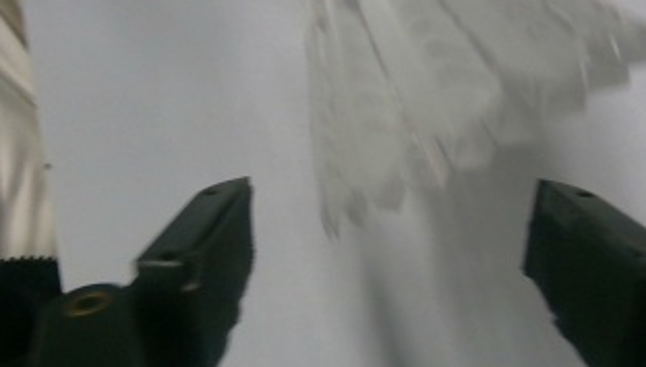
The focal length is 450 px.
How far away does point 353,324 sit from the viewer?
173 mm

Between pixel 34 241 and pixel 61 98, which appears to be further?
pixel 34 241

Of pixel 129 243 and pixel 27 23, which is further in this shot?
pixel 27 23

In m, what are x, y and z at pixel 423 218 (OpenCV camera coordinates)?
(0.040, 0.014, 0.178)

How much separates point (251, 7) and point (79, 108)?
0.086 m

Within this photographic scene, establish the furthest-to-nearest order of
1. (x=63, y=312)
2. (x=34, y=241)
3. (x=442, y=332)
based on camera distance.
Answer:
1. (x=34, y=241)
2. (x=442, y=332)
3. (x=63, y=312)

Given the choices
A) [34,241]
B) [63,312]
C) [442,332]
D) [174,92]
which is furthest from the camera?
[34,241]

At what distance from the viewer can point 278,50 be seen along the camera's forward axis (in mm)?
194

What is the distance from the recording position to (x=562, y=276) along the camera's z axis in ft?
0.278

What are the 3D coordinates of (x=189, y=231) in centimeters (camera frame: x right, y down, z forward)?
(-2.3, 0.8, 8.0)

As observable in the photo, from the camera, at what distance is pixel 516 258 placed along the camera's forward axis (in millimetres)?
172

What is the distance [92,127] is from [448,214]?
15.3cm

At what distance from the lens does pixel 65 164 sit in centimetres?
19.3

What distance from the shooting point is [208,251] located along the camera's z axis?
7.6 centimetres

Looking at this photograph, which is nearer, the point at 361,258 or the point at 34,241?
the point at 361,258

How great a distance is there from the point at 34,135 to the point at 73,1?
0.246ft

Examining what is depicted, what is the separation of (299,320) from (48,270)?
0.121 metres

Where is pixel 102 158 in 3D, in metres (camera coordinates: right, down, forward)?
(-0.092, -0.010, 0.193)

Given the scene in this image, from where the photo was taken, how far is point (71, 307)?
0.228 ft

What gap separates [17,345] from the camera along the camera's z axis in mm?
196

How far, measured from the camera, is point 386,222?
0.179m
